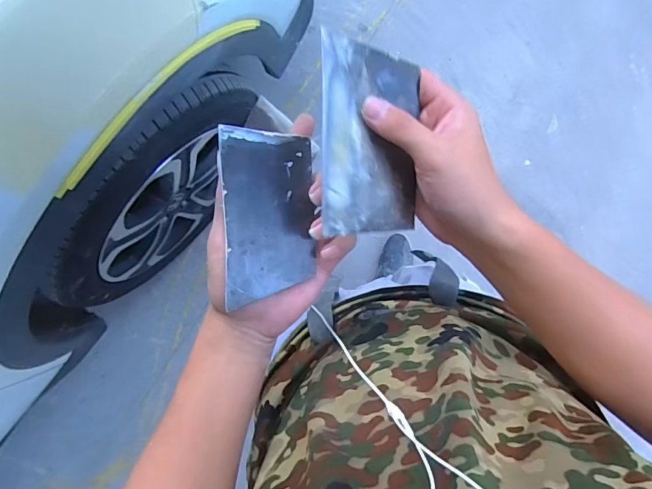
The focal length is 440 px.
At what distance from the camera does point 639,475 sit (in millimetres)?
204

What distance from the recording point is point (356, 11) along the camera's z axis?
1.28 m

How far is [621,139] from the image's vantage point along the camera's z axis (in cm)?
125.3

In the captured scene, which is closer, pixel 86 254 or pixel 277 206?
pixel 277 206

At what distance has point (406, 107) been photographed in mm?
319

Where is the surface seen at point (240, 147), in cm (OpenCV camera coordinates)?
(-6.0, -6.8, 31.6)

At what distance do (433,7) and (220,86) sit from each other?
0.75 meters

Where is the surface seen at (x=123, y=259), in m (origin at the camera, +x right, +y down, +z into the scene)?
(-0.457, 0.034, 1.024)

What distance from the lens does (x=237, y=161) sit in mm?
314

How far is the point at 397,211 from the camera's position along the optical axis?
1.090ft

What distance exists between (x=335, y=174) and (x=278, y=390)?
0.23 metres

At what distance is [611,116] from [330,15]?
0.87m

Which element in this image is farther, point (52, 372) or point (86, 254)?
point (52, 372)

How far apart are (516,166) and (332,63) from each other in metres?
1.15

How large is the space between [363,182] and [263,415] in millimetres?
256

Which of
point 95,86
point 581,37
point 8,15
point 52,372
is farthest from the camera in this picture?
point 581,37

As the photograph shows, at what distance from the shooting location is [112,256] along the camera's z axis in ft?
3.13

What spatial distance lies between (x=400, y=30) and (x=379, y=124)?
3.749 ft

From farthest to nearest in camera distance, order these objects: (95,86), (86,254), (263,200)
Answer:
(86,254)
(95,86)
(263,200)

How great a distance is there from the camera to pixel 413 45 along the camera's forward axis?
1.29 meters

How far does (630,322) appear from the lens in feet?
1.05

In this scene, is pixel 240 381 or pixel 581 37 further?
pixel 581 37

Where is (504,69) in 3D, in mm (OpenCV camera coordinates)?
(523, -512, 1269)
